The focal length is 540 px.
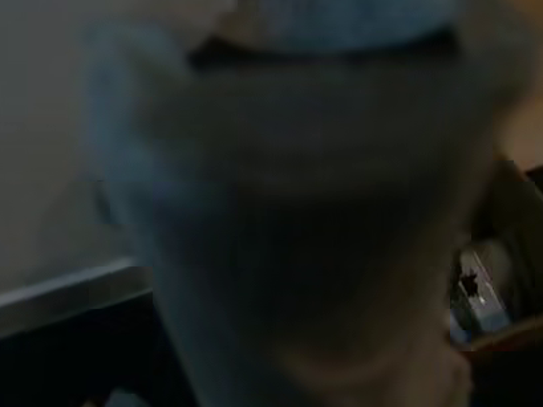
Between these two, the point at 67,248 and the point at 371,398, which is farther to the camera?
the point at 67,248

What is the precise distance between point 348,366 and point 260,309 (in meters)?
0.017

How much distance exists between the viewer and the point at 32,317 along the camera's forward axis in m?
0.599

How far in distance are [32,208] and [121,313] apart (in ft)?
0.638

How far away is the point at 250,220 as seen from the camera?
91mm

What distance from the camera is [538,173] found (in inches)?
28.10

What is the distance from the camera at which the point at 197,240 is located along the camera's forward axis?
9.2 cm

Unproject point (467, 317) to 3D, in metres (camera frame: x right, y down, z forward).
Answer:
(0.185, 0.107, 0.533)

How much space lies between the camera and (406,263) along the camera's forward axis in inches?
3.95

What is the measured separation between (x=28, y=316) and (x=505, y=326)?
1.618 ft

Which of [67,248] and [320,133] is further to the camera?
[67,248]

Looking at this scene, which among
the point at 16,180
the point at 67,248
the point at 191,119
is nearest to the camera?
the point at 191,119

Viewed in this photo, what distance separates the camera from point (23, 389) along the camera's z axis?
0.576 metres

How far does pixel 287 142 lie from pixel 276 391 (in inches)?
1.60

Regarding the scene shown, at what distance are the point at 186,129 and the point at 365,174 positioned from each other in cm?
3.1

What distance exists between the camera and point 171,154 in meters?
0.089

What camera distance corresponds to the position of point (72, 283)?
0.575 metres

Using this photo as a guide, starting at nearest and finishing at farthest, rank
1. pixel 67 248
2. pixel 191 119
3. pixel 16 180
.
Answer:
pixel 191 119 < pixel 16 180 < pixel 67 248

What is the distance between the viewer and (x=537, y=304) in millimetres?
580

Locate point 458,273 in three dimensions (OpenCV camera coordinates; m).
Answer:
(0.174, 0.065, 0.524)

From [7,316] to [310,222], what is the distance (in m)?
0.584

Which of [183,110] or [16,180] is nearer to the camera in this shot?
[183,110]

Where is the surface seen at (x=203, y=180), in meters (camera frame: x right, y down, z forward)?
(-0.011, -0.004, 0.089)
